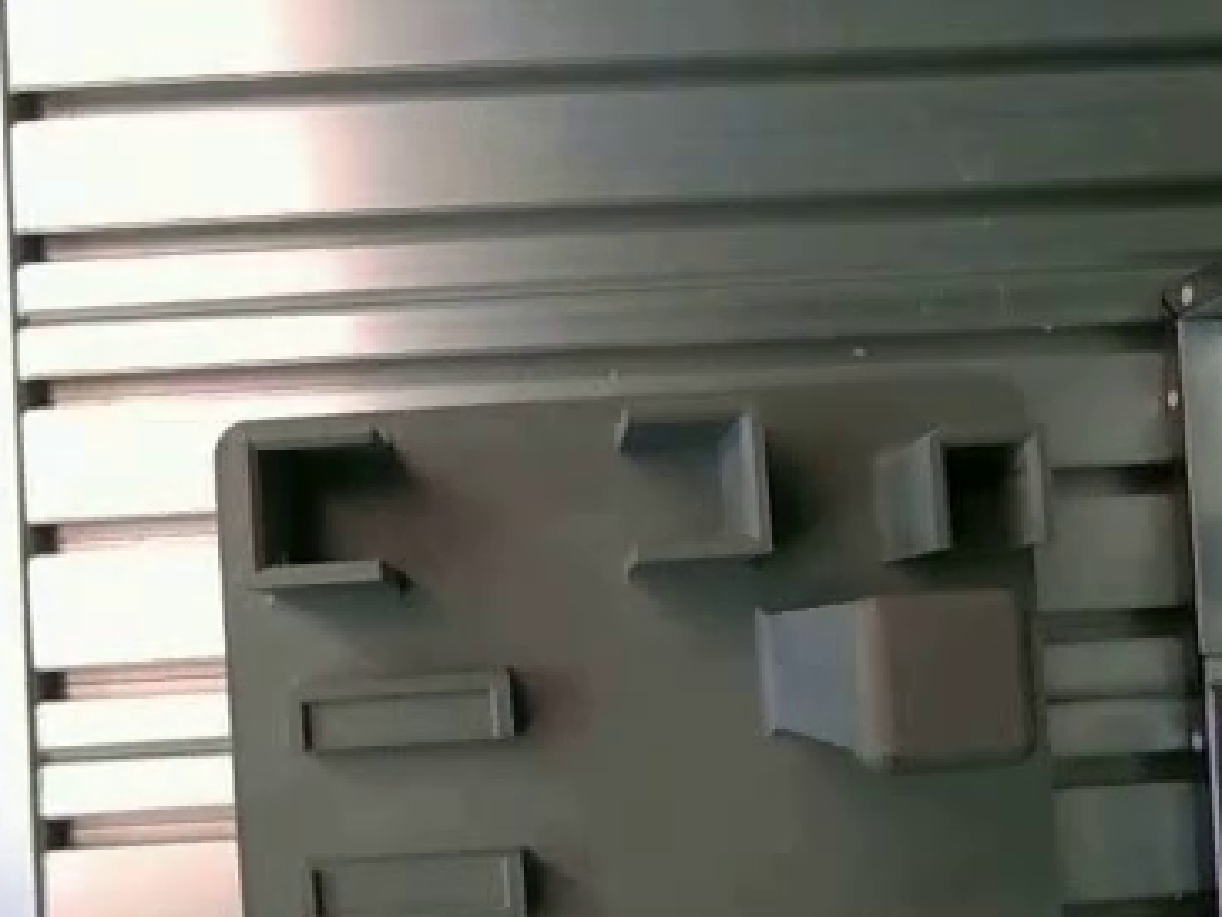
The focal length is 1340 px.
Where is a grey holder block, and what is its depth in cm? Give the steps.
Position in the image: (914, 683)
Edge pixels: (889, 594), (900, 769)
Size in the image = √((900 − 889)² + (769 − 594)²) = 175 px
True size ≈ 2.9 cm
Distance from the camera = focal length × true size / size in the image = 1340 × 2.9 / 175 = 22.2 cm
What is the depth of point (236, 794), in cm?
35.2
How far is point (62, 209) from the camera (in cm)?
36.5
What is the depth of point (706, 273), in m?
0.366
